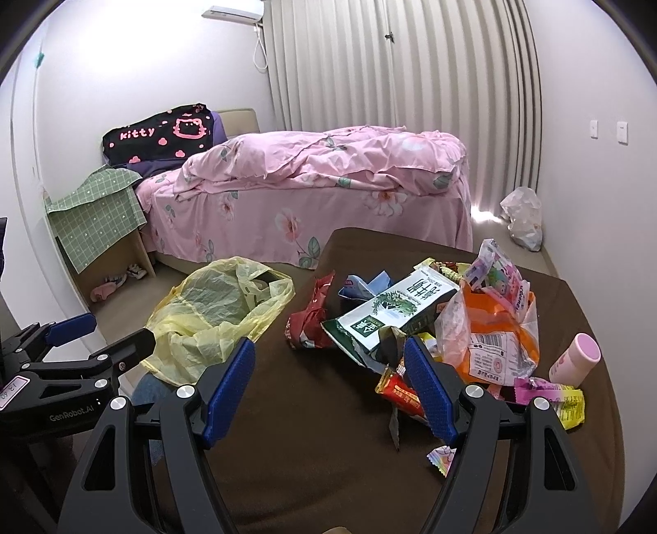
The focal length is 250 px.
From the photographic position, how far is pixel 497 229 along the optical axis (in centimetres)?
171.9

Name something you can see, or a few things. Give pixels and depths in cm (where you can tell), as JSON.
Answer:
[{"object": "orange bag", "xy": [499, 341], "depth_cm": 21.6}, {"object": "red wrapper", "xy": [310, 325], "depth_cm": 25.2}, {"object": "white plastic bag", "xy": [524, 217], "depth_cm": 137.1}, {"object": "pink cup", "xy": [575, 357]}, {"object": "brown table", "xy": [312, 444], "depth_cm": 18.8}]

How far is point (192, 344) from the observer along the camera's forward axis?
30.9cm

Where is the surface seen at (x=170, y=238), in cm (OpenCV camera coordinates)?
(-92.5, -22.2, 126.2)

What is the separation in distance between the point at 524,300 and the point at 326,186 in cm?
54.6

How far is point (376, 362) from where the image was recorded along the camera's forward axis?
0.221 meters

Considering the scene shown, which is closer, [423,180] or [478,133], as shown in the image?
[423,180]

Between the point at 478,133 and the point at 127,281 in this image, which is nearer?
the point at 127,281

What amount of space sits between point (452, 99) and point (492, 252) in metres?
2.238

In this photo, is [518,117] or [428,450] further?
[518,117]

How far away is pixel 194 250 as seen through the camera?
3.831ft

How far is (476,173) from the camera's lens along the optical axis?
6.082 ft

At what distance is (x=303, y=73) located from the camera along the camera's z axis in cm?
205.4

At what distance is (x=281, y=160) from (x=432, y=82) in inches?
76.68

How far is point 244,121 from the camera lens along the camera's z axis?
7.000 feet

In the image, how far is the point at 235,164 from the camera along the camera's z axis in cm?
73.2

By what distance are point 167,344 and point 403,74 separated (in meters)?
2.524

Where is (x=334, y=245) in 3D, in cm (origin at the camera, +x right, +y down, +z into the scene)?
(1.0, -5.9, 49.1)
